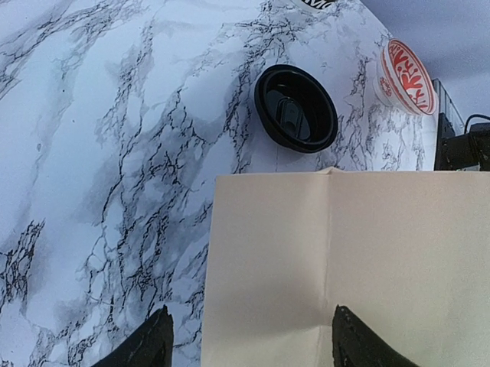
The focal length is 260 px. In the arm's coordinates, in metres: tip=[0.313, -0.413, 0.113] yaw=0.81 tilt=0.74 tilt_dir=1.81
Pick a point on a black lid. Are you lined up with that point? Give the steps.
Black lid: at (295, 107)
Where the gripper would land if lowered vertically: (193, 281)
Gap right in the image ≈ 0.093 m
Gap up in the image ≈ 0.155 m
Image right, in the arm's axes = (cos(yaw), sin(yaw)) = (cos(0.81), sin(0.81)) = (0.689, 0.724)
Image up, in the arm's axes = (-sin(yaw), cos(yaw)) = (-0.724, 0.689)
Move = gap right * image right + gap up * image up = 0.093 * (0.689, 0.724) + 0.155 * (-0.724, 0.689) = (-0.048, 0.174) m
New position = tip + move = (0.313, -0.413) + (-0.048, 0.174) = (0.265, -0.239) m
Distance to move = sqrt((-0.048)^2 + 0.174^2) = 0.180 m
Lined up (within 0.02 m)? 0.180 >= 0.02, so no
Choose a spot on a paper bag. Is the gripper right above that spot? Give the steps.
Paper bag: at (392, 246)
Where the gripper would land if lowered vertically: (193, 281)
Gap right in the image ≈ 0.052 m
Gap up in the image ≈ 0.028 m
Image right, in the arm's axes = (cos(yaw), sin(yaw)) = (cos(0.81), sin(0.81)) = (0.689, 0.724)
Image up, in the arm's axes = (-sin(yaw), cos(yaw)) = (-0.724, 0.689)
Move = gap right * image right + gap up * image up = 0.052 * (0.689, 0.724) + 0.028 * (-0.724, 0.689) = (0.016, 0.057) m
New position = tip + move = (0.313, -0.413) + (0.016, 0.057) = (0.329, -0.356) m
Distance to move = sqrt(0.016^2 + 0.057^2) = 0.059 m
Lined up (within 0.02 m)? 0.059 >= 0.02, so no
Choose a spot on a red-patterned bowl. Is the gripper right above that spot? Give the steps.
Red-patterned bowl: at (402, 63)
Where the gripper would land if lowered vertically: (193, 281)
Gap right in the image ≈ 0.284 m
Gap up in the image ≈ 0.270 m
Image right, in the arm's axes = (cos(yaw), sin(yaw)) = (cos(0.81), sin(0.81)) = (0.689, 0.724)
Image up, in the arm's axes = (-sin(yaw), cos(yaw)) = (-0.724, 0.689)
Move = gap right * image right + gap up * image up = 0.284 * (0.689, 0.724) + 0.270 * (-0.724, 0.689) = (0.000, 0.392) m
New position = tip + move = (0.313, -0.413) + (0.000, 0.392) = (0.313, -0.021) m
Distance to move = sqrt(0.000^2 + 0.392^2) = 0.392 m
Lined up (within 0.02 m)? 0.392 >= 0.02, so no
